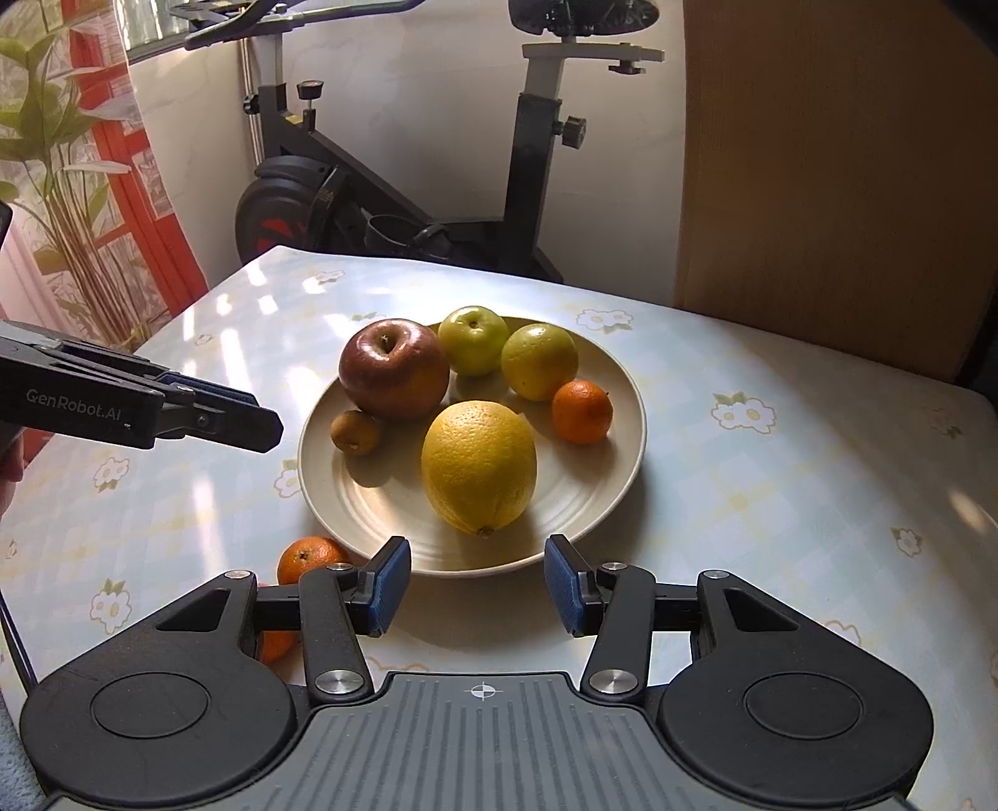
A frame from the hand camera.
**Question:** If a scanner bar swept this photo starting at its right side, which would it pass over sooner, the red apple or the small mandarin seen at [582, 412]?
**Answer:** the small mandarin

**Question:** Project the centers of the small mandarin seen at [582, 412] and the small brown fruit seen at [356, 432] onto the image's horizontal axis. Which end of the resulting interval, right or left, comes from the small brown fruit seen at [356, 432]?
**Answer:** left

